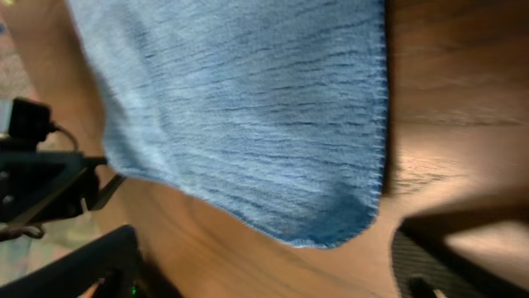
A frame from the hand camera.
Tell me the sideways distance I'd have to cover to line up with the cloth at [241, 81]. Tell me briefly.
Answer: About 0.4 in to the left, I think.
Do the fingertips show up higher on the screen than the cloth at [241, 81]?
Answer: No.
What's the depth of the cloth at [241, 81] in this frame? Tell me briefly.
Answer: It's about 4.6 in away.
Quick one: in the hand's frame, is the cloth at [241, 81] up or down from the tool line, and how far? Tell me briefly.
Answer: Estimate: 1.9 in up.
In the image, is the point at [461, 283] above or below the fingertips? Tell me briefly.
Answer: In the image, the point at [461, 283] is below the fingertips.
